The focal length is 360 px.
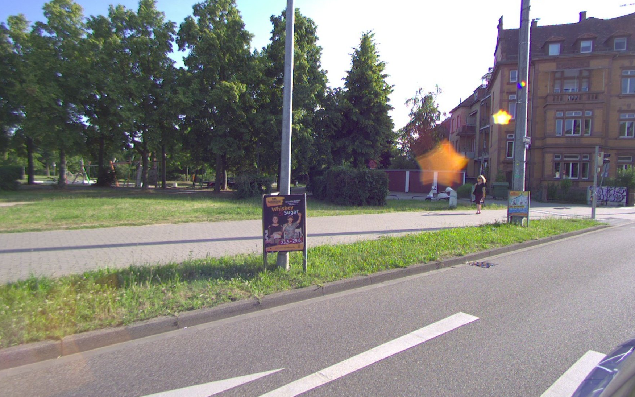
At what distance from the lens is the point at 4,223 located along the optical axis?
28.2 ft

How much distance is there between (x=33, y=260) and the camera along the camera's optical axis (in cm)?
551

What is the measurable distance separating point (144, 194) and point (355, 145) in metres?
13.5

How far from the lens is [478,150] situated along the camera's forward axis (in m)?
51.2

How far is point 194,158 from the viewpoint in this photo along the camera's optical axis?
32.7 meters

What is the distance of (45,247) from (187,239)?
93.1 inches

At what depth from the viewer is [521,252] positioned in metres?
8.48

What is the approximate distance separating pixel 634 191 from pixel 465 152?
86.1ft

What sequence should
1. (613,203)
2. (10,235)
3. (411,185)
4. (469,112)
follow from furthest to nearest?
(469,112) → (411,185) → (613,203) → (10,235)

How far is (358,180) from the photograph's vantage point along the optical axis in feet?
60.2

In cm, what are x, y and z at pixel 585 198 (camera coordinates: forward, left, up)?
(2791, -2085, 2)

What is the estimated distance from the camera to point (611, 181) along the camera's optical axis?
2750 centimetres

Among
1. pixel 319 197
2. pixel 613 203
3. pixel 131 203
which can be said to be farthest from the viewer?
pixel 613 203

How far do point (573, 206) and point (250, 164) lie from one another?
2710 centimetres

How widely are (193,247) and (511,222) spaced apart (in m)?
10.6

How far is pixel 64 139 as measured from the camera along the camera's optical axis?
20657 mm

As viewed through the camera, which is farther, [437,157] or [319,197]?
[437,157]

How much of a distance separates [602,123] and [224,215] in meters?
34.2

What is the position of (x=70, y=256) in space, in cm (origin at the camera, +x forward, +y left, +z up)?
(585, 398, -89)

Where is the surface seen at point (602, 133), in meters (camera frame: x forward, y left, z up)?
(30.61, -24.43, 5.36)

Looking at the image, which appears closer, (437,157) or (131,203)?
(131,203)

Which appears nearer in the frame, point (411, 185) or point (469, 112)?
point (411, 185)

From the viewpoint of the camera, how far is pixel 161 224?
927cm
